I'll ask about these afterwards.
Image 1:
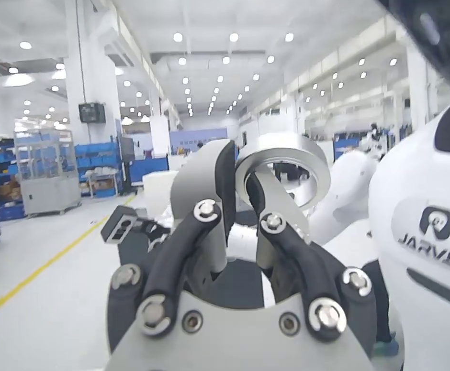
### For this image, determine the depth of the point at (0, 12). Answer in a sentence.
Relative to the camera, the point at (0, 12) sits at a depth of 5.1m.

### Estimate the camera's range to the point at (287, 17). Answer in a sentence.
Relative to the camera, the point at (287, 17) sits at a depth of 5.8m.

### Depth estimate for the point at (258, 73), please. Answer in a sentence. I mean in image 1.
The z-distance from the camera to the point at (258, 73) is 7.9m.

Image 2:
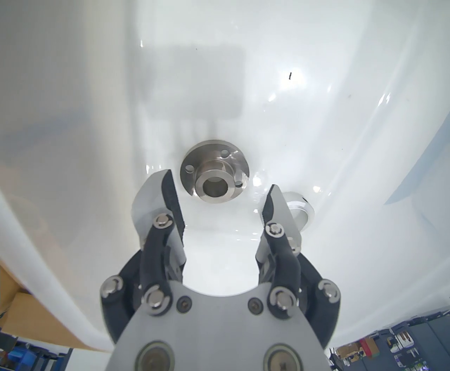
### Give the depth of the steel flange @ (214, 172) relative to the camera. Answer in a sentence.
The picture puts the steel flange @ (214, 172) at a depth of 0.1m.

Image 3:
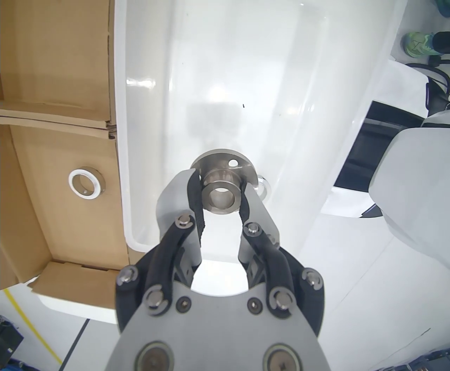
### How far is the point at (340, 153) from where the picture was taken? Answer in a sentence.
In camera coordinates, the point at (340, 153) has a depth of 0.2m.

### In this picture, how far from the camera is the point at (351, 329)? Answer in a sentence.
The range from the camera to the point at (351, 329) is 2.0m.

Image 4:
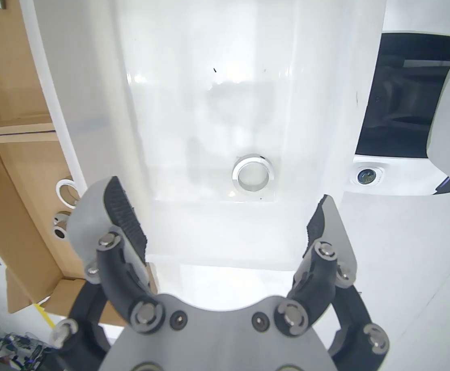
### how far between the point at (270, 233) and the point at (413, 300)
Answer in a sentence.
The direct distance between the point at (270, 233) and the point at (413, 300) works out to 2.0m.

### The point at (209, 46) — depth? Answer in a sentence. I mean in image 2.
From where the picture was taken, the point at (209, 46) is about 0.1m away.

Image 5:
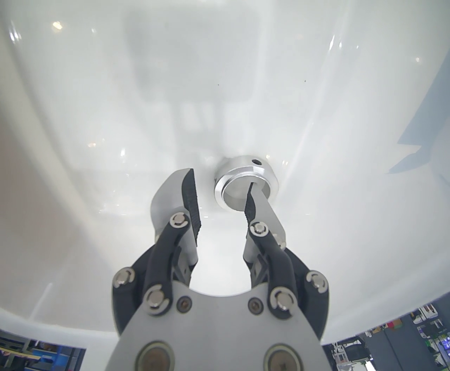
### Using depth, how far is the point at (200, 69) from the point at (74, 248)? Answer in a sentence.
Going straight from the point at (200, 69) to the point at (74, 248) covers 0.2m.

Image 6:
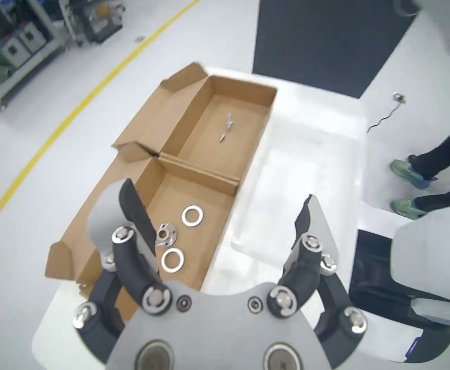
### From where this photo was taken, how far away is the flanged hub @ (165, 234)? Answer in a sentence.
From the look of it, the flanged hub @ (165, 234) is 0.4m from the camera.

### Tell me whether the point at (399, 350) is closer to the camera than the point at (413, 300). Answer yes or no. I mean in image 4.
no

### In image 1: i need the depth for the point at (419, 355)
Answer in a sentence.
In camera coordinates, the point at (419, 355) has a depth of 0.3m.

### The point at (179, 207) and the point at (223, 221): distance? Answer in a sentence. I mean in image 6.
Measured in 3D, the distance from the point at (179, 207) to the point at (223, 221) is 0.1m.

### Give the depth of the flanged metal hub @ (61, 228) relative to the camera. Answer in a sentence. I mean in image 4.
From where the picture was taken, the flanged metal hub @ (61, 228) is about 0.3m away.

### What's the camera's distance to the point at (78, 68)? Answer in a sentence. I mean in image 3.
The point at (78, 68) appears at a camera distance of 0.2m.

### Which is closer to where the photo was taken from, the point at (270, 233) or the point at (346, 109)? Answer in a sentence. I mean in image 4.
In the depth comparison of the point at (270, 233) and the point at (346, 109), the closer one is the point at (346, 109).

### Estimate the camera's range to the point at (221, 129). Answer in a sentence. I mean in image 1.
In camera coordinates, the point at (221, 129) has a depth of 7.7m.

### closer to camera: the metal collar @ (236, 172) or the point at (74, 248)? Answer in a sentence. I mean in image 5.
Out of the metal collar @ (236, 172) and the point at (74, 248), closest to the camera is the metal collar @ (236, 172).

